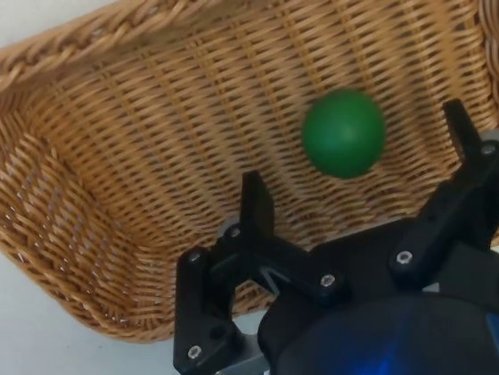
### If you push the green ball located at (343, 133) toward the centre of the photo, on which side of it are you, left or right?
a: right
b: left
a: right

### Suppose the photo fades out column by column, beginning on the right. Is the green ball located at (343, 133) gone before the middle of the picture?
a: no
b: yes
b: yes

